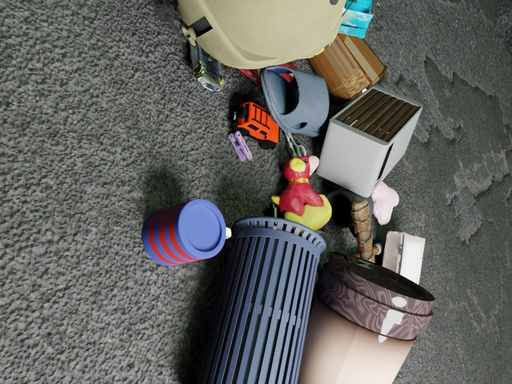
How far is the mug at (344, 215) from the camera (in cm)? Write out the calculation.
Opposite edges: (328, 200), (372, 200)
Physical size ≈ 8.4 cm
Size in the image = 372 − 328 = 44 px
Focal length ≈ 490 px
Depth = focal length × physical size / size in the image = 490 × 8.4 / 44 = 93.5 cm
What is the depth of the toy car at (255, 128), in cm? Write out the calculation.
Opposite edges: (234, 111), (279, 139)
Physical size ≈ 8.7 cm
Size in the image = √((279 − 234)² + (139 − 111)²) = 53 px
Depth = focal length × physical size / size in the image = 490 × 8.7 / 53 = 80.4 cm
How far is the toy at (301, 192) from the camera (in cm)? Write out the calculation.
Opposite edges: (313, 155), (313, 230)
Physical size ≈ 12.8 cm
Size in the image = 230 − 155 = 75 px
Depth = focal length × physical size / size in the image = 490 × 12.8 / 75 = 83.6 cm
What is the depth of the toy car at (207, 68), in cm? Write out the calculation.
Opposite edges: (198, 45), (207, 89)
Physical size ≈ 6.9 cm
Size in the image = √((207 − 198)² + (89 − 45)²) = 45 px
Depth = focal length × physical size / size in the image = 490 × 6.9 / 45 = 75.1 cm
